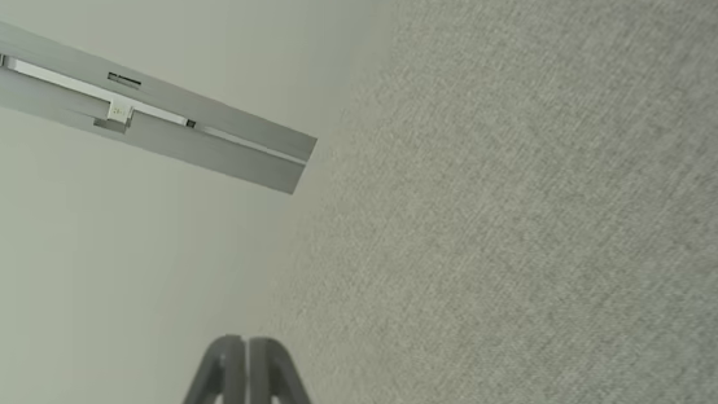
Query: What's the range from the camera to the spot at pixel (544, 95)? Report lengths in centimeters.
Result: 25.0
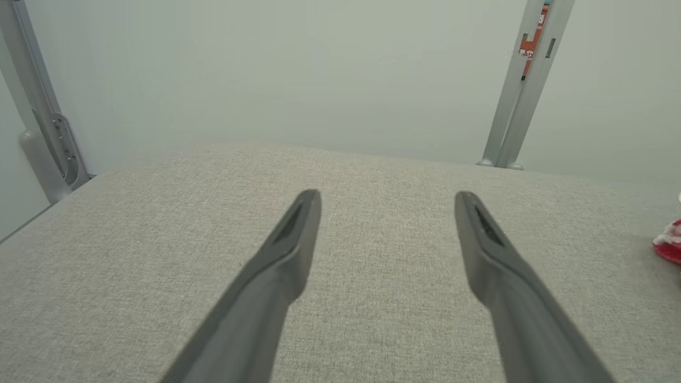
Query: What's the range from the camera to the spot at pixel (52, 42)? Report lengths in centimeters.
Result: 70.9
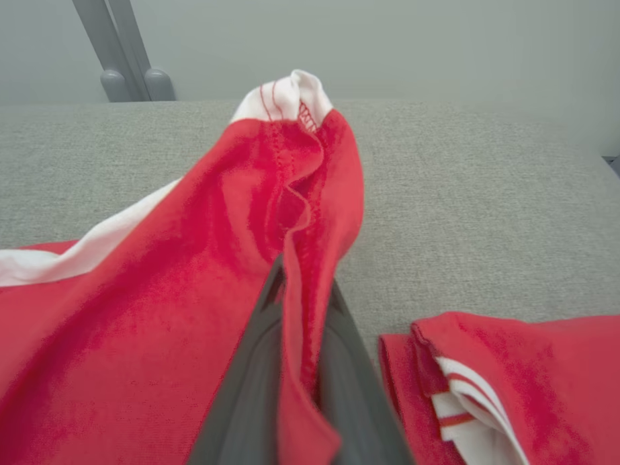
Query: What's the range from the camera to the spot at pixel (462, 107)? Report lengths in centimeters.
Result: 29.9
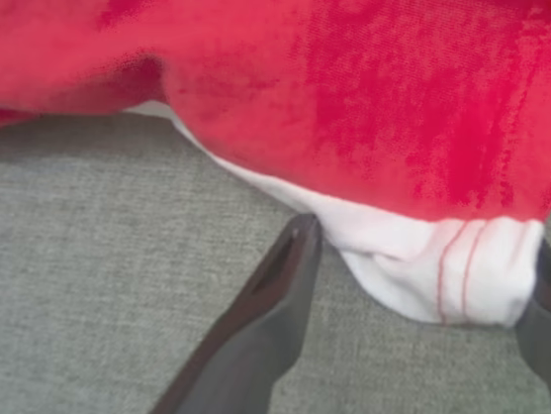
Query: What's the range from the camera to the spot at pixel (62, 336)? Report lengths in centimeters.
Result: 13.0
